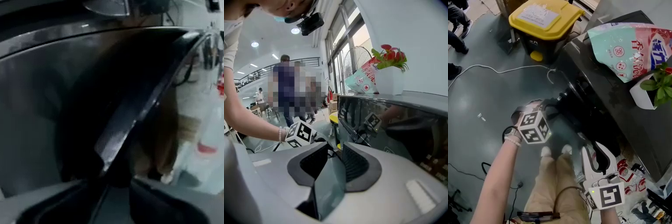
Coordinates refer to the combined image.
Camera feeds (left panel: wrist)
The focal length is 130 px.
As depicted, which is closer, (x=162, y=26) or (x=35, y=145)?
(x=35, y=145)

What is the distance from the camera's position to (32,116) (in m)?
0.11

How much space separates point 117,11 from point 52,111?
11.6 centimetres

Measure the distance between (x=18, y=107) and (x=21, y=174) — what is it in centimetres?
8.8

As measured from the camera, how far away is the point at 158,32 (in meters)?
0.15

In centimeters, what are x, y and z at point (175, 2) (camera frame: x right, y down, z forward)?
(8.8, -15.0, 14.1)

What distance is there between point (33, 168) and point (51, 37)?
0.464ft

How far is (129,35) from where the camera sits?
128 mm

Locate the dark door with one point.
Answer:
(141, 99)

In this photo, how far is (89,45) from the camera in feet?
0.36

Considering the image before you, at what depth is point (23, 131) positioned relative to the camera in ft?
0.37

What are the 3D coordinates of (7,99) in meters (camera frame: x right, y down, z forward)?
(-0.088, -0.011, 0.092)

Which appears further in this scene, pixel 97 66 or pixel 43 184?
pixel 43 184

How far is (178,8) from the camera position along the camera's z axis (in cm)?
14.8

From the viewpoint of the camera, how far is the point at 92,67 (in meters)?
0.12

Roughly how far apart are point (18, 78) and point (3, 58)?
0.02 metres

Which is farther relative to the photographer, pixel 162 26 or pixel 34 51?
pixel 162 26

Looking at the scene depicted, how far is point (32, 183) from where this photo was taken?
14.2cm
